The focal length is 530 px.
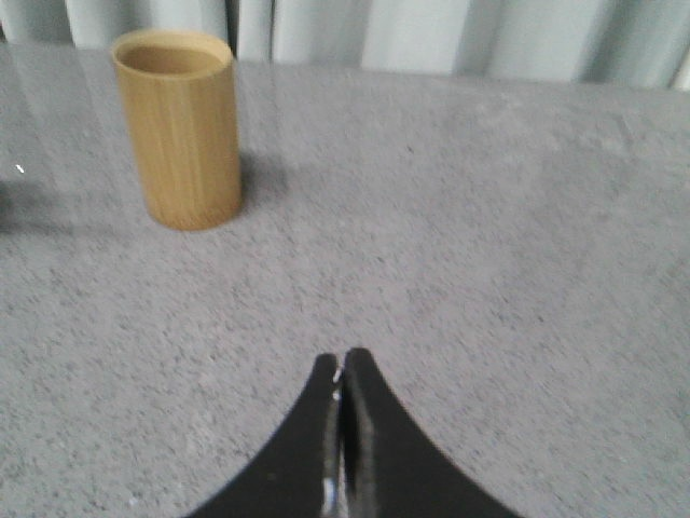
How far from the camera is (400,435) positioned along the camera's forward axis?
3.13 inches

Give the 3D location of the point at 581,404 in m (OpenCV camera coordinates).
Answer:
(0.151, 0.099, 0.336)

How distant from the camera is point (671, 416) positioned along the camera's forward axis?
13.16 inches

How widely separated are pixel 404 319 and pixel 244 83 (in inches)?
15.18

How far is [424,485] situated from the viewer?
0.07 m

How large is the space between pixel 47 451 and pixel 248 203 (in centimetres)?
24.0

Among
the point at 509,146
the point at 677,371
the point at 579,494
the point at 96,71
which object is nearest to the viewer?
the point at 579,494

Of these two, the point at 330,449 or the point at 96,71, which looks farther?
the point at 96,71

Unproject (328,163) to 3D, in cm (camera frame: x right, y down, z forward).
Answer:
(-1.3, -8.1, 52.1)

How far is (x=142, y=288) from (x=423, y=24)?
19.32 inches

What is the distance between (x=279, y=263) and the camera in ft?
1.34

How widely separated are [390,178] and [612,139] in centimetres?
27.9

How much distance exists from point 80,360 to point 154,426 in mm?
69

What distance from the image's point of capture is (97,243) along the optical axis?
407 millimetres

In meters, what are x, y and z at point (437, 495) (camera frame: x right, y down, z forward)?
(0.011, 0.030, 0.064)

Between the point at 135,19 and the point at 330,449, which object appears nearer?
the point at 330,449

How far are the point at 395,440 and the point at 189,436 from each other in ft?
0.82

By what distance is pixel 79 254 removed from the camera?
39.7cm

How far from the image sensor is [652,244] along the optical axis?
0.47m

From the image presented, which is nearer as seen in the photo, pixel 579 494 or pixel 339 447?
pixel 339 447

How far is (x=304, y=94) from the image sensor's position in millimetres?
624

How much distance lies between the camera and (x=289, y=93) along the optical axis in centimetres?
62.1

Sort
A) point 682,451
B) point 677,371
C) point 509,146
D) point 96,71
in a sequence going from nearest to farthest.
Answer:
1. point 682,451
2. point 677,371
3. point 509,146
4. point 96,71
